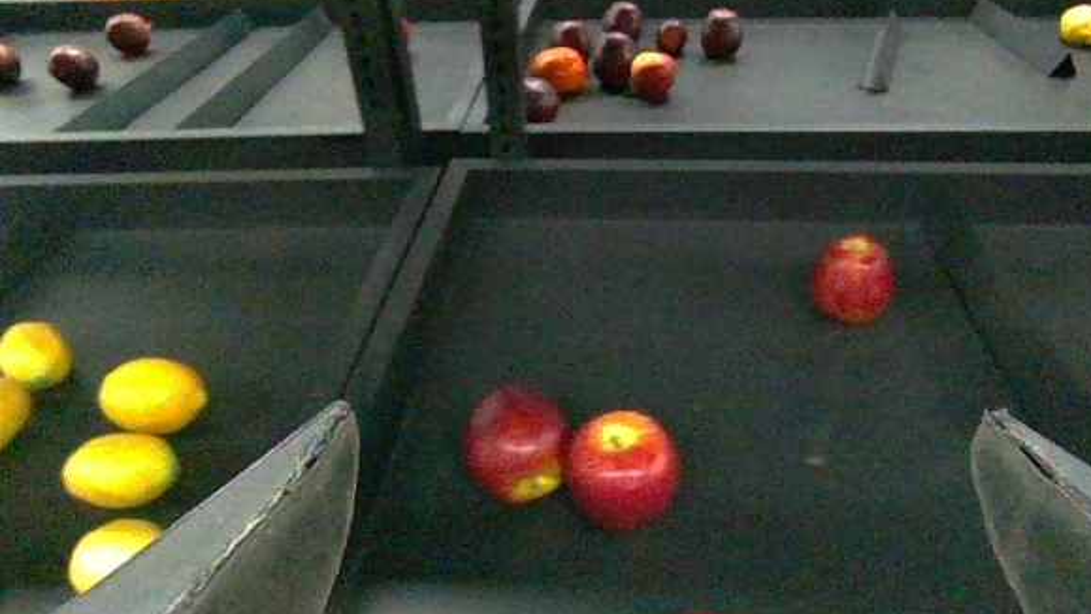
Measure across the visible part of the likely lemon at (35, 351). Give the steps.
True span ≈ 6.7 cm
Edge pixels: (35, 323), (35, 388)
Span in the image = 388 − 323 = 65 px
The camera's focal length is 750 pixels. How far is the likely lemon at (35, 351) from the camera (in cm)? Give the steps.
Distance = focal length × true span ÷ span in the image = 750 × 6.7 ÷ 65 = 77.3 cm
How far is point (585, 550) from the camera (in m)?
0.570
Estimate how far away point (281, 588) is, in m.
0.080
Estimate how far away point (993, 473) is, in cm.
9.6
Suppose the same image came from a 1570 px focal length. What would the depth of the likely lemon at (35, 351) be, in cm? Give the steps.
Distance = focal length × true span ÷ span in the image = 1570 × 6.7 ÷ 65 = 161.8 cm
